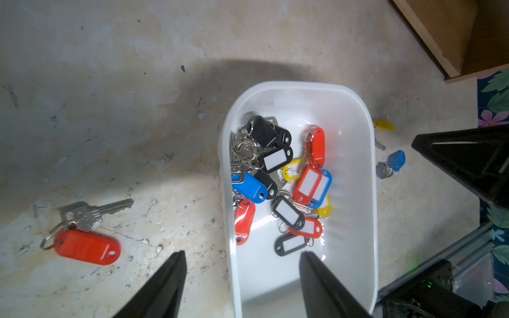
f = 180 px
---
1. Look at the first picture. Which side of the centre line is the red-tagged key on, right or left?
left
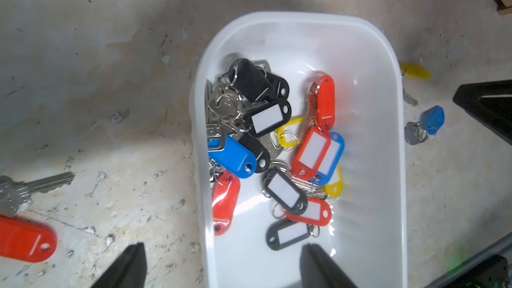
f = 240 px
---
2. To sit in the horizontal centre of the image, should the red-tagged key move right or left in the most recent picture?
right
